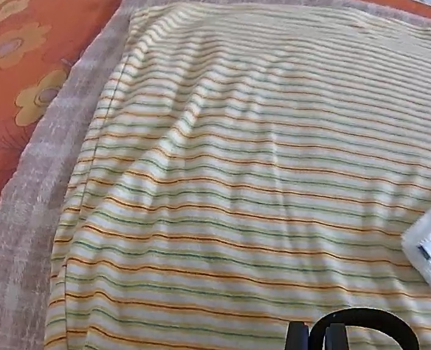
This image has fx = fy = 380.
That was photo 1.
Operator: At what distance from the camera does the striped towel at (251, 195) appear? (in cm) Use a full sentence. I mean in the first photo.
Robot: Seen from the camera, the striped towel at (251, 195) lies at a depth of 20.7 centimetres.
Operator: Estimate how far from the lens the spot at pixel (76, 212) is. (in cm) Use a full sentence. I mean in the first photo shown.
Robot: Measured from the camera, the spot at pixel (76, 212) is 20.0 centimetres away.
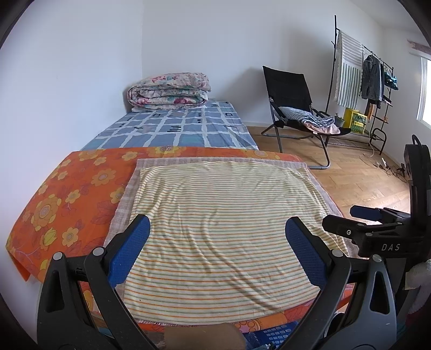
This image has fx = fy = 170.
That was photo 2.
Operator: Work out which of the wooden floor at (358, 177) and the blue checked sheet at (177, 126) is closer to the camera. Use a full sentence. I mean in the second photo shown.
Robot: Between the wooden floor at (358, 177) and the blue checked sheet at (177, 126), the one more in the foreground is the blue checked sheet.
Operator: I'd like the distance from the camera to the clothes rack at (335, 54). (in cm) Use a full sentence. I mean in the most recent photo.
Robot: The scene depth at the clothes rack at (335, 54) is 117.7 centimetres.
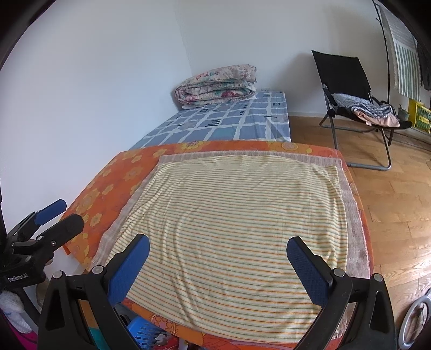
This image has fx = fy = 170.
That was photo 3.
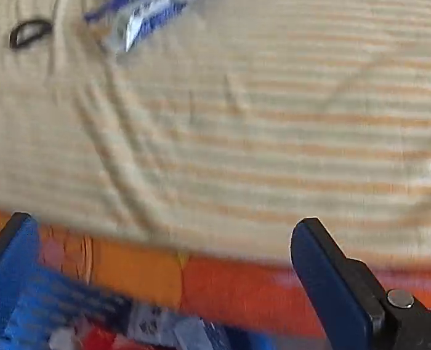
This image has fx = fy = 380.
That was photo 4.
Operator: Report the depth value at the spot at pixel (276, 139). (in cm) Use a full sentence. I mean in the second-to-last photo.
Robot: Judging by eye, the spot at pixel (276, 139) is 63.2 centimetres from the camera.
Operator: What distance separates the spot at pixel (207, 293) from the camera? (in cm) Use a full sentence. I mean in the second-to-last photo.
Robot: The distance between the lens and the spot at pixel (207, 293) is 24.8 centimetres.
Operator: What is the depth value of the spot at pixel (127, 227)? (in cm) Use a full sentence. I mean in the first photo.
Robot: From where the picture was taken, the spot at pixel (127, 227) is about 19.5 centimetres away.
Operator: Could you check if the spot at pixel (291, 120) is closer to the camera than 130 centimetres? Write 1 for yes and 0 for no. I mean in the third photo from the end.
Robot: 1
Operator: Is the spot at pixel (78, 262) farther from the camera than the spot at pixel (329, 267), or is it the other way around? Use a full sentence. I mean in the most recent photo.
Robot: Checking the spot at pixel (78, 262) against the spot at pixel (329, 267), the farther from the camera turns out to be the spot at pixel (78, 262).
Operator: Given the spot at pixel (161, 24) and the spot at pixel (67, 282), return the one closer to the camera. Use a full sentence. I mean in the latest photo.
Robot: Of the spot at pixel (67, 282) and the spot at pixel (161, 24), the one nearer the lens is the spot at pixel (161, 24).
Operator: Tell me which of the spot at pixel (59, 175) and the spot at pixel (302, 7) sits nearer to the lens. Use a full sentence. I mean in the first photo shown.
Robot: The spot at pixel (59, 175) and the spot at pixel (302, 7) differ in depth, and the closer of them is the spot at pixel (59, 175).
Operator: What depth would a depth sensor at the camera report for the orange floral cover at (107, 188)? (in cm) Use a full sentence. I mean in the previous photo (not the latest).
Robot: The photo places the orange floral cover at (107, 188) at a depth of 62.3 centimetres.
